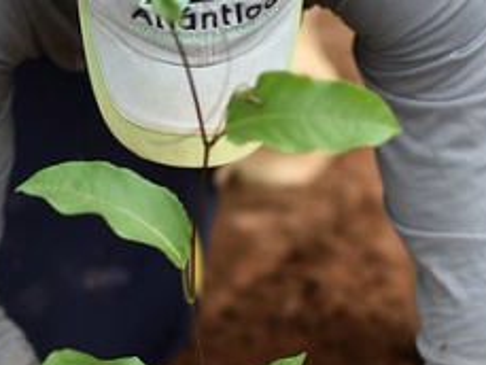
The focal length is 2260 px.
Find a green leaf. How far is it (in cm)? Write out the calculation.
Location: (117, 204)
Edges: (37, 172), (189, 234)
Apparent size = sqrt((189 - 37)**2 + (234 - 172)**2) = 164 px
Physical size ~ 10.3 cm
Distance from the camera = focal length * physical size / apparent size = 2260 * 10.3 / 164 = 141.9 cm
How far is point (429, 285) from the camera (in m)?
1.62
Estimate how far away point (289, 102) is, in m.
1.34
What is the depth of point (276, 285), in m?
2.19
